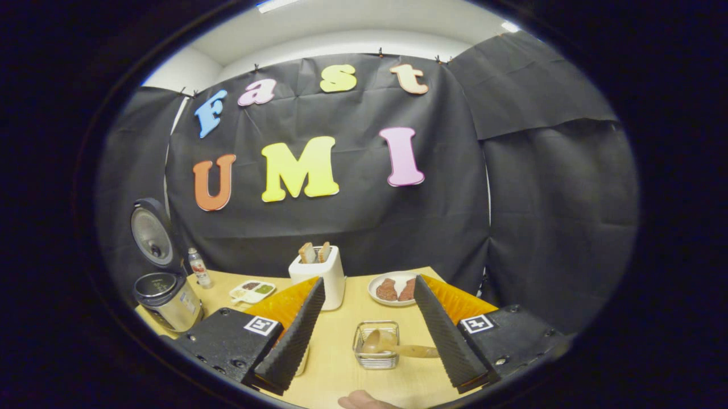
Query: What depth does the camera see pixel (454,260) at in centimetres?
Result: 81.0 centimeters
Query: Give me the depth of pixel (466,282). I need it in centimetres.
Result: 82.3 centimeters
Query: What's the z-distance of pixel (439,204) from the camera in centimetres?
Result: 79.9 centimeters
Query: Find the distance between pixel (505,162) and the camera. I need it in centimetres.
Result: 64.8 centimeters
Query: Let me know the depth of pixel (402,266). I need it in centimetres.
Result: 81.1 centimeters
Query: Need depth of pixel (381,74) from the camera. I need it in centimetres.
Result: 78.2 centimeters
